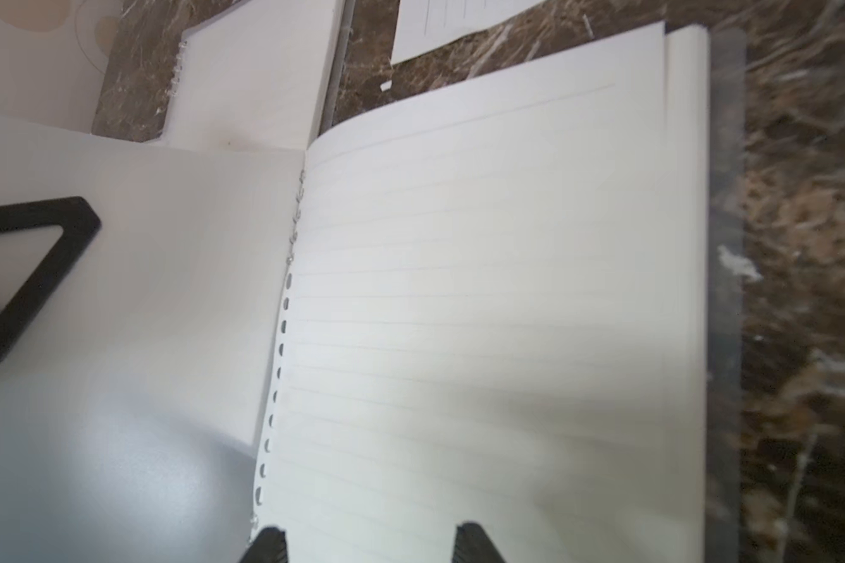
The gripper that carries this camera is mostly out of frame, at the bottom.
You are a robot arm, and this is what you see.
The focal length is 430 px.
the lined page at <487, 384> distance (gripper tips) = 2.3 inches
